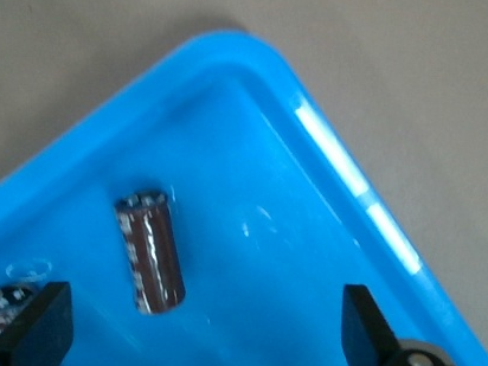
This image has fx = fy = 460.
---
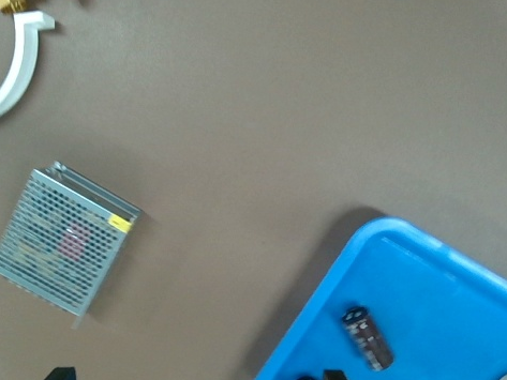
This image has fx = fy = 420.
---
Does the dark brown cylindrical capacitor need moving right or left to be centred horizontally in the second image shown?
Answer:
left
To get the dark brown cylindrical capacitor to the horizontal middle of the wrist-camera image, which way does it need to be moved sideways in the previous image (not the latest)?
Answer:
right
